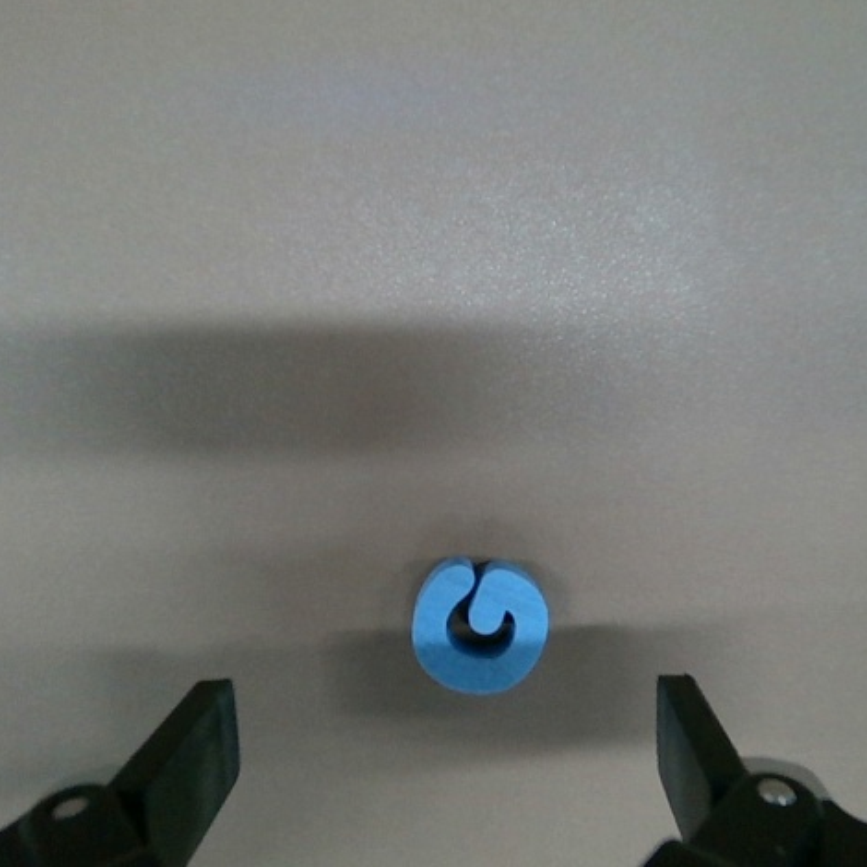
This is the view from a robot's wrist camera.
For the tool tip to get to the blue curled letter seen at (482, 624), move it 0.008 meters right, 0.016 meters up and 0.002 meters back.
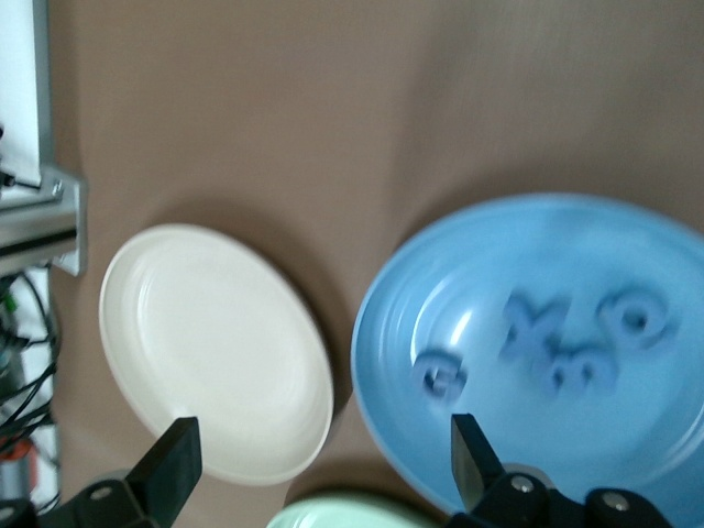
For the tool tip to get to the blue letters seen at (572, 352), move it 0.125 meters right, 0.008 meters up and 0.056 meters forward.
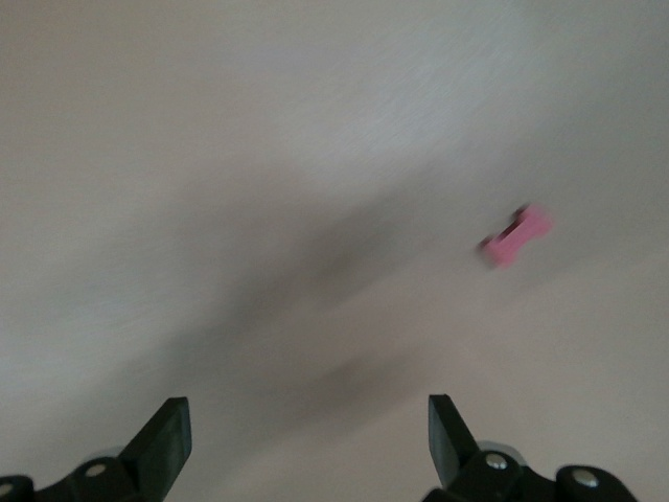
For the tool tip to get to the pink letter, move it 0.104 meters right, 0.063 meters up and 0.052 meters forward.
